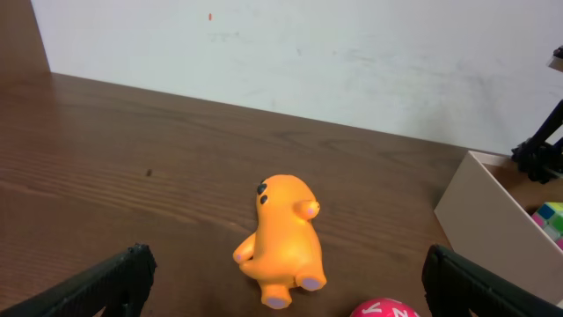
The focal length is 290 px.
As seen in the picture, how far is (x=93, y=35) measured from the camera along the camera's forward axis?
0.574 meters

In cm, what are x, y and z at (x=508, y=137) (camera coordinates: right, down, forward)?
(47.4, -4.5, 59.6)

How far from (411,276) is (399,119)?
14.85 inches

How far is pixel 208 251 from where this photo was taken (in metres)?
0.291

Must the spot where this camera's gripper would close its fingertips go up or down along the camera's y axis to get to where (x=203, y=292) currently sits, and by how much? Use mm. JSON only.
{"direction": "down", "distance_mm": 85}

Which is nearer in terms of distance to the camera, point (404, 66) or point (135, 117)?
point (135, 117)

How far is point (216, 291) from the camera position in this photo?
0.256 meters

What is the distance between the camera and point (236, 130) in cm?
51.9

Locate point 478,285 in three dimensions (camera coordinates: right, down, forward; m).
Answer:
(0.050, 0.032, 0.072)

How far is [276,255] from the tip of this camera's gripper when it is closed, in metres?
0.139

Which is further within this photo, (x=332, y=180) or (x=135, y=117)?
(x=135, y=117)

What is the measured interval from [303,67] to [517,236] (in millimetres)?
434

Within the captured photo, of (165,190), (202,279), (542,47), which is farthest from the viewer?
(542,47)

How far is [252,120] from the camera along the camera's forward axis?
569 mm

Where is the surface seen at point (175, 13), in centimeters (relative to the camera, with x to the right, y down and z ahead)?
(-20.6, -27.6, 53.8)

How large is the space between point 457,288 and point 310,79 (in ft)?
1.746

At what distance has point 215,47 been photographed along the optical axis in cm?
56.2

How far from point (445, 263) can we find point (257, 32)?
536 millimetres

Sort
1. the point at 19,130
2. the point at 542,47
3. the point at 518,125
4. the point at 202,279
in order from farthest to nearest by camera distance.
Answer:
the point at 518,125 > the point at 542,47 > the point at 19,130 > the point at 202,279

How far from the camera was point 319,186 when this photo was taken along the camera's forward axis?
41.6cm

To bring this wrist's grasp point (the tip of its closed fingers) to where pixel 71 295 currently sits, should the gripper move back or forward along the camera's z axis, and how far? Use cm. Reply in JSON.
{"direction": "back", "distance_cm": 3.3}

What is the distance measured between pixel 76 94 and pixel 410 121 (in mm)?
671

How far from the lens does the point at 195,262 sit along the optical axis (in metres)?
0.278

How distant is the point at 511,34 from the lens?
0.499 m

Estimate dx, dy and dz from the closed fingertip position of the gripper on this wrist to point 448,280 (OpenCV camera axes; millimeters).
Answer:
(52, 4, -8)

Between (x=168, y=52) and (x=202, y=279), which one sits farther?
(x=168, y=52)

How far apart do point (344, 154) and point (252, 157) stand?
0.166 m
